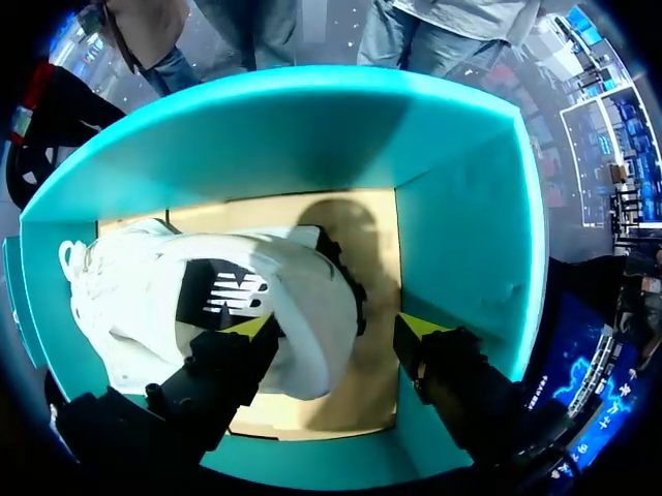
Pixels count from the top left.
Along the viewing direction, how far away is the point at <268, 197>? about 6.7 inches
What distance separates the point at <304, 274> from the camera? about 3.2 inches
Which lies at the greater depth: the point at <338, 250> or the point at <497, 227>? the point at <338, 250>
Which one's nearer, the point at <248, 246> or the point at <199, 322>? the point at <248, 246>
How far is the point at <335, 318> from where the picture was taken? about 2.9 inches
